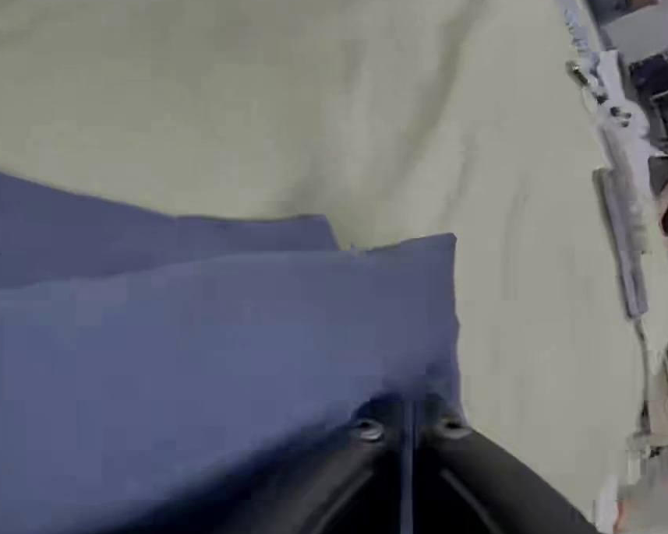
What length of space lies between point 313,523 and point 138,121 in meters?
0.106

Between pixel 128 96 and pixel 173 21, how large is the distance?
0.107 feet

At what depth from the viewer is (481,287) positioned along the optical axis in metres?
0.206

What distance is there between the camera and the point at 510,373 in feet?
0.692

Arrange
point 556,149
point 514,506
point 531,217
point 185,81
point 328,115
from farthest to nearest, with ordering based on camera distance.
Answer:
point 556,149 → point 531,217 → point 328,115 → point 185,81 → point 514,506

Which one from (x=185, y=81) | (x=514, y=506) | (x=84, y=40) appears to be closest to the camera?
(x=514, y=506)

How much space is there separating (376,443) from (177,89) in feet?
0.362

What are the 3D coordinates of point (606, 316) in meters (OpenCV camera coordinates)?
(0.225, 0.048, 0.324)

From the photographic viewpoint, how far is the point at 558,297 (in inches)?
10.35

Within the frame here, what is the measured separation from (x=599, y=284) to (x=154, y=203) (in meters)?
0.344

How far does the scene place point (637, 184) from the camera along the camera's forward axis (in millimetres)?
471

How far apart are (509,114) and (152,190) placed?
0.787ft

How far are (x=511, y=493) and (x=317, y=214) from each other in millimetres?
106

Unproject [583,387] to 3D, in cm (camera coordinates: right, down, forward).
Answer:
(16.7, 8.9, 26.8)

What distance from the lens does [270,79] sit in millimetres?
145

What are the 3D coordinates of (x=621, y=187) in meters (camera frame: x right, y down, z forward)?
(0.325, -0.083, 0.427)

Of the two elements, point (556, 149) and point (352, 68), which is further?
point (556, 149)

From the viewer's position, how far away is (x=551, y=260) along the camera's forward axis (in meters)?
0.266

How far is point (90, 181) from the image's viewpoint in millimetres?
102

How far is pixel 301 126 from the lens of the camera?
0.494 ft

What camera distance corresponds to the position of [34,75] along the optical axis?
0.307 feet

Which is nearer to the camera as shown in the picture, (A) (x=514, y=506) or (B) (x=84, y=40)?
(A) (x=514, y=506)

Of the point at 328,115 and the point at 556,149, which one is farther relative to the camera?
the point at 556,149
